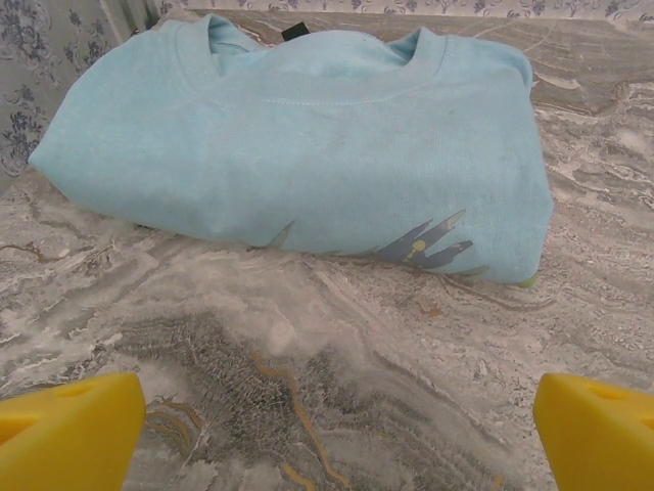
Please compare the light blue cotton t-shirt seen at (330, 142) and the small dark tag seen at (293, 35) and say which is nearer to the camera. the light blue cotton t-shirt
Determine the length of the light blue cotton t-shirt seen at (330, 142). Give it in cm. 22.1 centimetres
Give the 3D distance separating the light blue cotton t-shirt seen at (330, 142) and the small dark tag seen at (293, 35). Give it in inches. 3.9 inches
